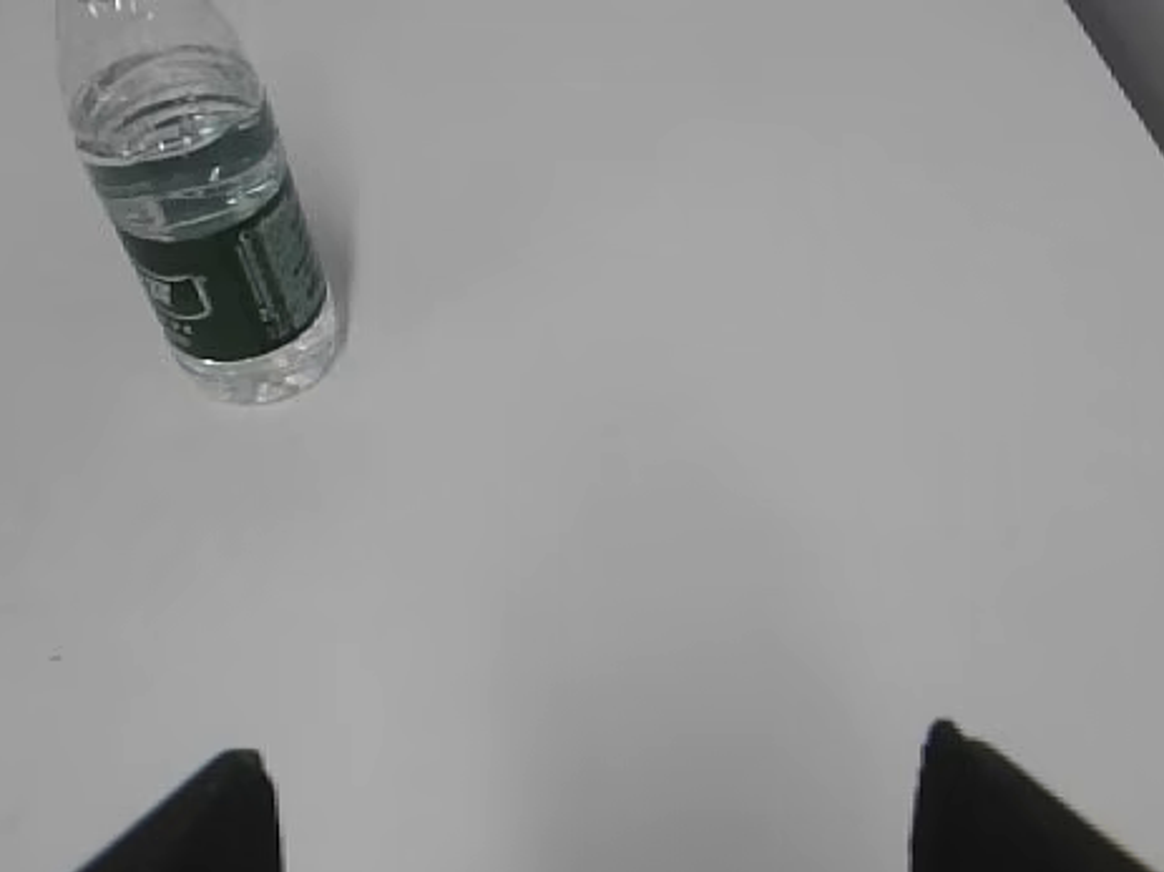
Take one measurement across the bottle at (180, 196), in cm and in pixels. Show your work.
Real size ≈ 5.8 cm
Endpoints: (109, 220), (288, 161)
Size in pixels = sqrt((288 - 109)^2 + (220 - 161)^2) = 188 px
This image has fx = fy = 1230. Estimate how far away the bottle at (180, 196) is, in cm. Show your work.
Depth = focal length * real size / size in pixels = 1230 * 5.8 / 188 = 37.9 cm
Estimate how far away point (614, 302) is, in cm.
47.4
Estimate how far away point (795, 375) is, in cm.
44.8
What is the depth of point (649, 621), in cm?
39.0
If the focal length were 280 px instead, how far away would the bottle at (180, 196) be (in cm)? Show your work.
Depth = focal length * real size / size in pixels = 280 * 5.8 / 188 = 8.6 cm
